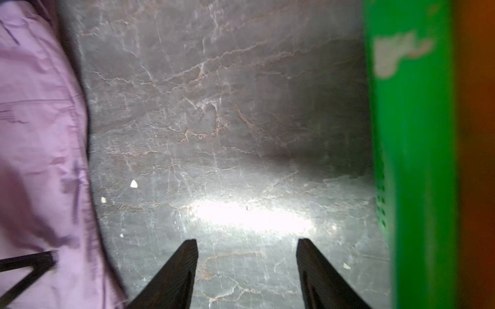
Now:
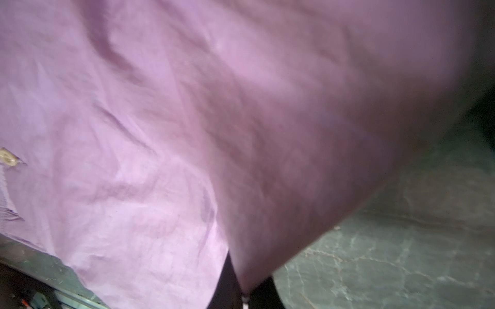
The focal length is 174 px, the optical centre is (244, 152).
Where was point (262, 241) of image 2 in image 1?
moved
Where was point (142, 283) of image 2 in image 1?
out of view
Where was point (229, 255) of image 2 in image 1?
moved
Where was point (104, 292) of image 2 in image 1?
out of view
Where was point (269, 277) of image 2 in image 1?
on the gripper
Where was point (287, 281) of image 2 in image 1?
out of view
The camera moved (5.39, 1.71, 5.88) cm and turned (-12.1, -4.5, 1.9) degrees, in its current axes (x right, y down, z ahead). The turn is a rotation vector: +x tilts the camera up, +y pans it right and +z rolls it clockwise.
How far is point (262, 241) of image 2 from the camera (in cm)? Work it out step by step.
Match in image 1: it moved, so can't triangulate
Depth by eye ~ 9.6 cm
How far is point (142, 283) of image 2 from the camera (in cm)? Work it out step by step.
Match in image 1: out of view, so can't triangulate
Depth by eye ~ 15.3 cm
